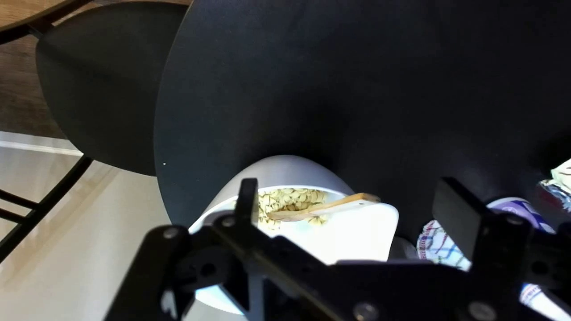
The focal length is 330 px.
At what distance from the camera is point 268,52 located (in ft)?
1.490

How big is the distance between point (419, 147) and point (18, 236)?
923mm

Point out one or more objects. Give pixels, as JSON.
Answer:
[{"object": "tan wooden spoon", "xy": [323, 208]}]

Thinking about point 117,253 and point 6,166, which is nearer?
point 117,253

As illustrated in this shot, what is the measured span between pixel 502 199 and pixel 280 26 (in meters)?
0.524

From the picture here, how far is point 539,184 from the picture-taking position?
0.603m

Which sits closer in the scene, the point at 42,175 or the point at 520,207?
the point at 520,207

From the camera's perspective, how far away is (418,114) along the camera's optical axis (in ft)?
1.684

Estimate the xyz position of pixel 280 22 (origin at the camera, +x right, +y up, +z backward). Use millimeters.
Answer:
(-10, 183, -431)

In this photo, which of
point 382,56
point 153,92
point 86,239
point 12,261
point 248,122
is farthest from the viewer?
point 86,239

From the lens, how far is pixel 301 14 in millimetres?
425

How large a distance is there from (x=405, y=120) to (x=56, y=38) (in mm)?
789

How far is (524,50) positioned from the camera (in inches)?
17.93

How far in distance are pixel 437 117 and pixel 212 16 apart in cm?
36.7

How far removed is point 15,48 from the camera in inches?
50.26

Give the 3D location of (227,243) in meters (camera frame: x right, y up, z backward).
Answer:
(-0.020, -0.027, -0.107)

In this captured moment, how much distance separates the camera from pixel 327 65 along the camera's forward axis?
0.465 meters

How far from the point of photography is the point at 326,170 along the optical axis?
20.18 inches
